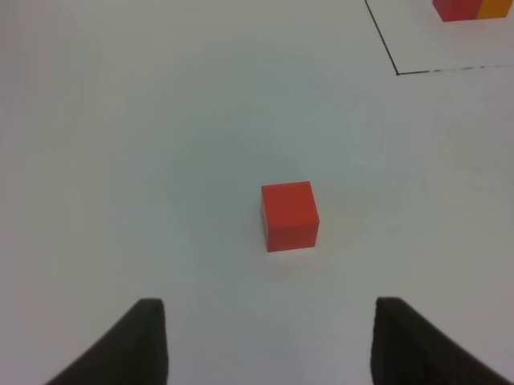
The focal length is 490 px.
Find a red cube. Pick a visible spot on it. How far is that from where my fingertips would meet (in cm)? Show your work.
Where the fingertips would meet: pixel (274, 314), depth ≈ 12.4 cm
Red cube: pixel (289, 215), depth ≈ 35.3 cm
Forward = object depth - fingertip depth = 35.3 - 12.4 = 22.9 cm
Right of the fingertips ≈ 1.7 cm
Down from the fingertips ≈ -1.6 cm
Total distance = √(forward² + right² + down²) = √(22.9² + 1.7² + (-1.6)²) = 23.0 cm
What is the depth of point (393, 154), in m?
0.449
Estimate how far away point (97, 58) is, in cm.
53.9
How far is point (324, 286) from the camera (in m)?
0.360
